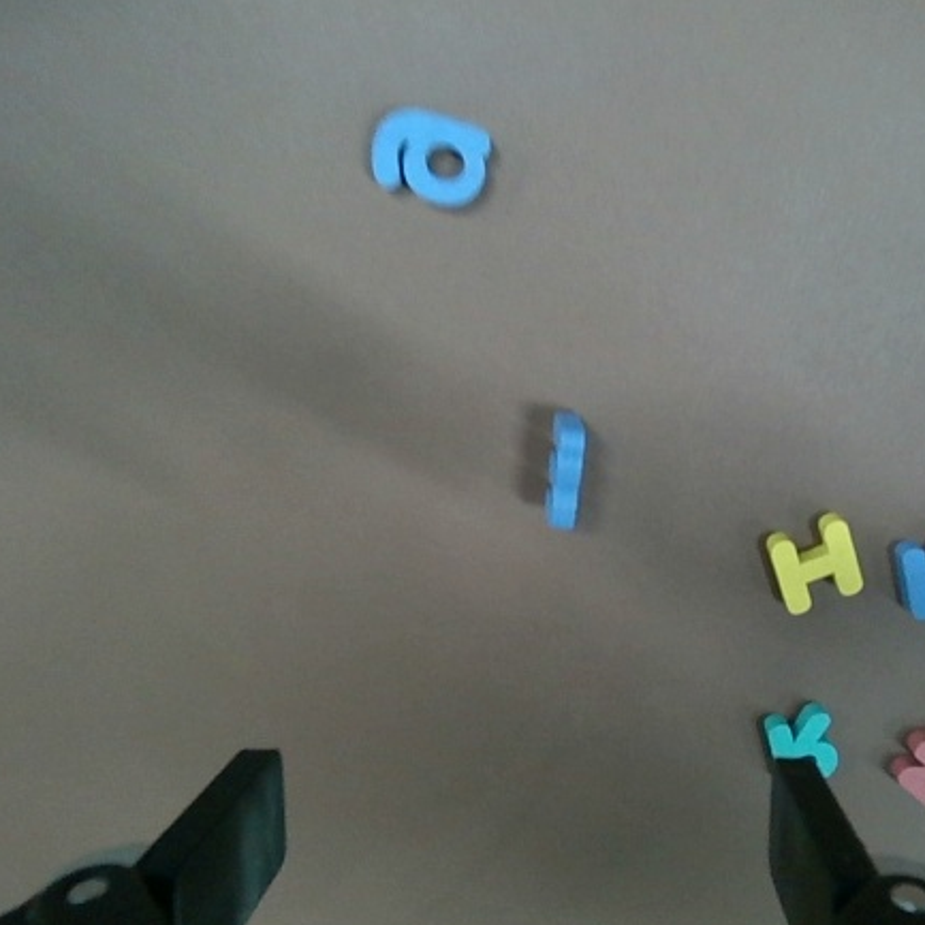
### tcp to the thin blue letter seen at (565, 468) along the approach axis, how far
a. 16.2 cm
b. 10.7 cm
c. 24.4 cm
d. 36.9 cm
b.

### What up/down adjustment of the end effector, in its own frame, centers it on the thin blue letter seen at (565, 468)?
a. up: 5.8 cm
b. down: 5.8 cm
a.

